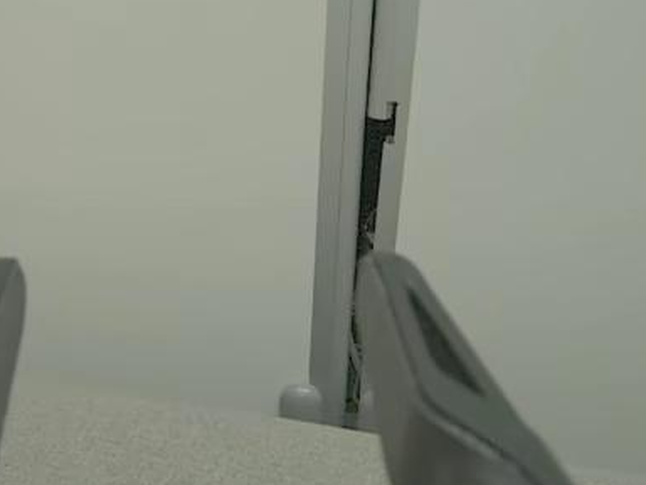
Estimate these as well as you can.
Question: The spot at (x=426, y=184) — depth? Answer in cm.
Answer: 68.8 cm

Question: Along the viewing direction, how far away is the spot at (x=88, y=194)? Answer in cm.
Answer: 70.9 cm

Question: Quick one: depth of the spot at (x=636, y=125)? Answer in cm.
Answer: 65.5 cm

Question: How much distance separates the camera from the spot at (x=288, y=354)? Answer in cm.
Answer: 74.9 cm

